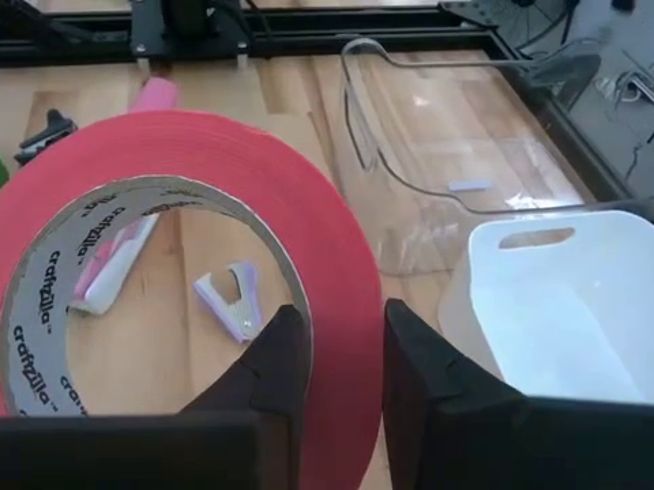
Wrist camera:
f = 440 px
Query: Please report the distance between the lens and the staple remover seen at 228,300.
Result: Estimated at 32.0 cm.
Query: Please report the distance between the lens and the point at 237,129.
Result: Estimated at 11.0 cm.
Query: Please report the distance between the lens and the point at 493,262.
Result: Estimated at 32.6 cm.
